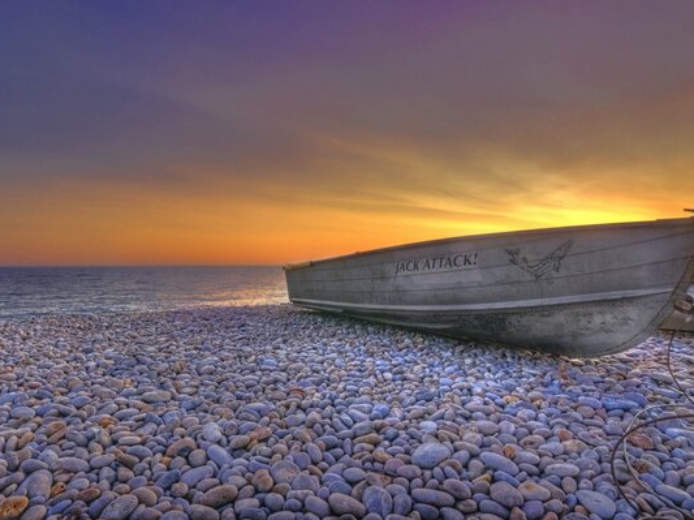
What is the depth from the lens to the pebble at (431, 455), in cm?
295.6
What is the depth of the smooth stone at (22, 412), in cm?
373.0
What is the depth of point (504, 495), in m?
2.508
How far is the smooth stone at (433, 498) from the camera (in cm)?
248.6
